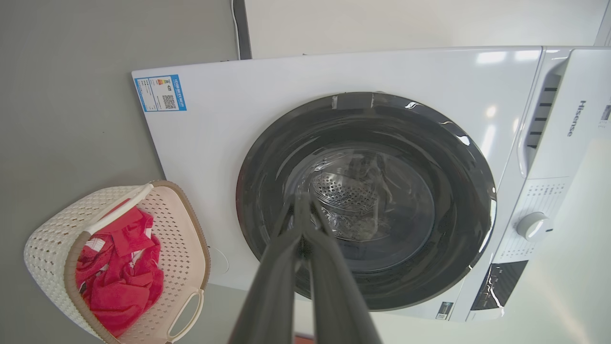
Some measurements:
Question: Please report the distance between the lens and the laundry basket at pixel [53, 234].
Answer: 0.324 m

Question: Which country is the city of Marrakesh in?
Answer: Morocco

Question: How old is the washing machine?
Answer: Can't tell from the photo.

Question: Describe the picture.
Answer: A white front-loading washing machine appears sideways beside a light-coloured basket holding red fabric, with a dark gripper in the foreground.

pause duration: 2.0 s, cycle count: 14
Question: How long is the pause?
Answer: The pause is 2.0 s.

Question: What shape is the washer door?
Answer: The washer door is round.

